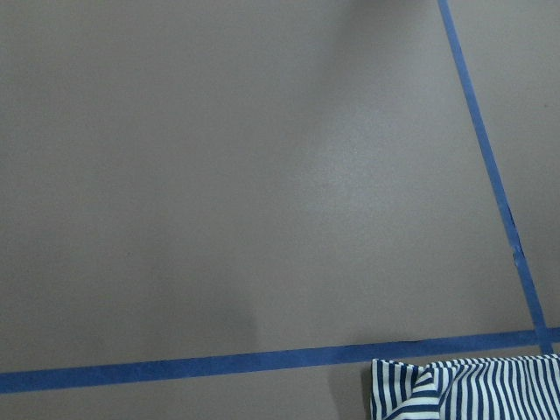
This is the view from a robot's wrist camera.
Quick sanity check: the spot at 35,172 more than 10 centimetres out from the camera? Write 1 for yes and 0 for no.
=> 1
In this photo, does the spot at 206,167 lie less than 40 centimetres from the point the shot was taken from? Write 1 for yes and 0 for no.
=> 1
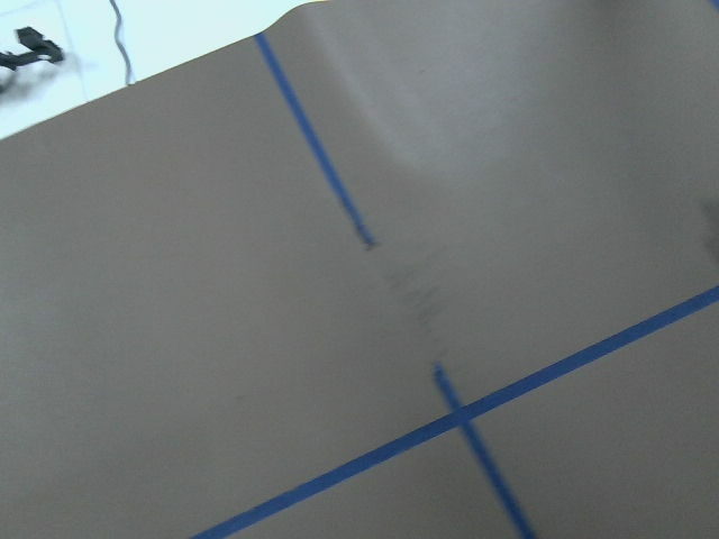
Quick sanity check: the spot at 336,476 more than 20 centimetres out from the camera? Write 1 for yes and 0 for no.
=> 1
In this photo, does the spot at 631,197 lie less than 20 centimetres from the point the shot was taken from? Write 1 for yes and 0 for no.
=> 0
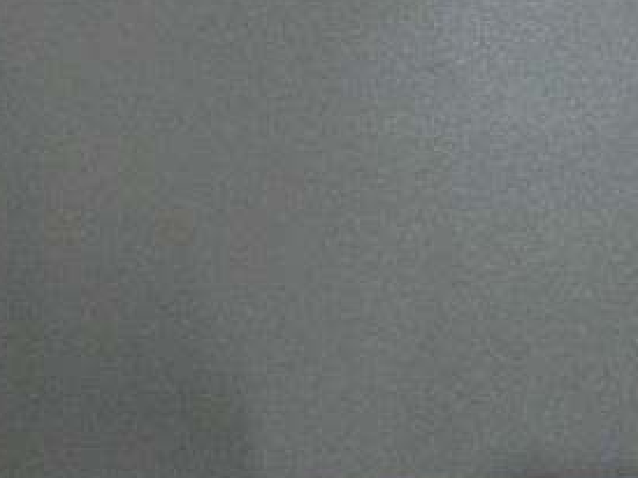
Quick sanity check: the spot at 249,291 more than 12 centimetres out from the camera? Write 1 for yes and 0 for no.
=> 1
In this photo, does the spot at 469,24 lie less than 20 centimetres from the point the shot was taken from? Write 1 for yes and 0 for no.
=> 0
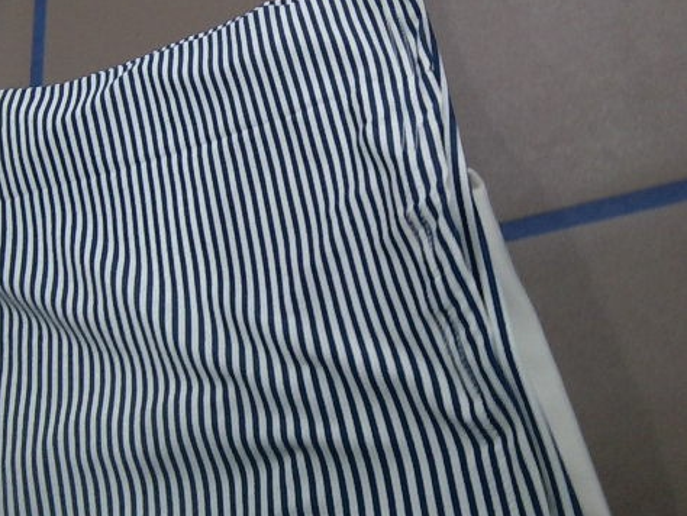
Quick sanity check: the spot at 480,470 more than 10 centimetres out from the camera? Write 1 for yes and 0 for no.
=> 1
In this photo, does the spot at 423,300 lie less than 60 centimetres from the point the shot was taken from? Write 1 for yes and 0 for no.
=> 1
